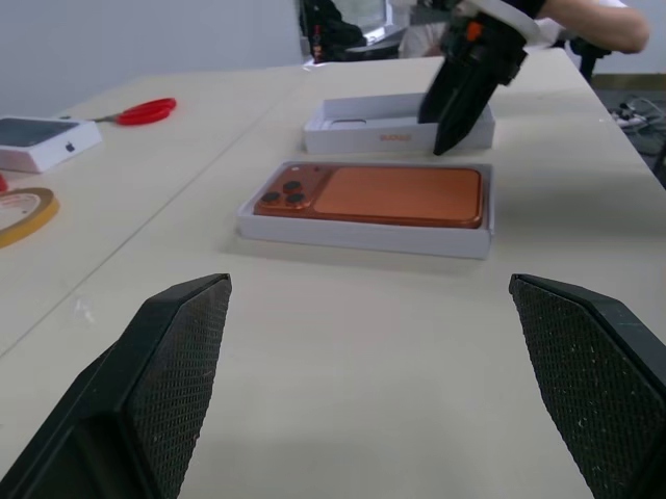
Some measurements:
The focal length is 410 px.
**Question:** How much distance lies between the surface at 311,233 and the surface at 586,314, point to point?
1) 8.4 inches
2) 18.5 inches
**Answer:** 1) 8.4 inches

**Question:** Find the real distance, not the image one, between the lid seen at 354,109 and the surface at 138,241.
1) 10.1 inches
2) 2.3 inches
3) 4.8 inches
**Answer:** 1) 10.1 inches

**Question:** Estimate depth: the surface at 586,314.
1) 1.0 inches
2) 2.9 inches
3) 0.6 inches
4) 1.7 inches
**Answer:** 2) 2.9 inches

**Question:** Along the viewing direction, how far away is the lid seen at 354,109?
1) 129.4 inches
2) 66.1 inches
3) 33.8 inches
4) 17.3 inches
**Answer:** 4) 17.3 inches

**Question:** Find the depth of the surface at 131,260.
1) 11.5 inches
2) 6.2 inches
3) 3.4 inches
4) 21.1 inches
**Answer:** 1) 11.5 inches

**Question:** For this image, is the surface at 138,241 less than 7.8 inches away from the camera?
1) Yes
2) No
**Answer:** 2) No

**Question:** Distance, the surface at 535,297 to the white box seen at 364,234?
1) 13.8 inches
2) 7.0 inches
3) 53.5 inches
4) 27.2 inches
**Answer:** 2) 7.0 inches

